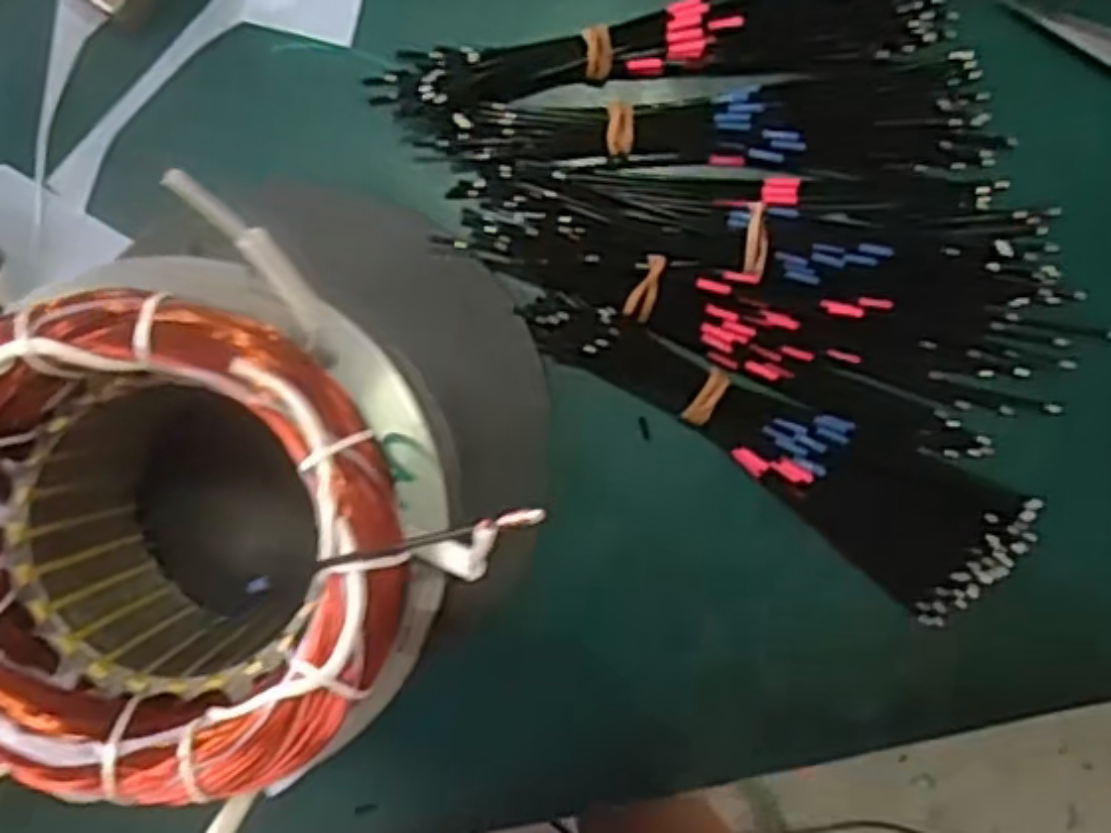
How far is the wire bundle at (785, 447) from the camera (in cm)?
42.6
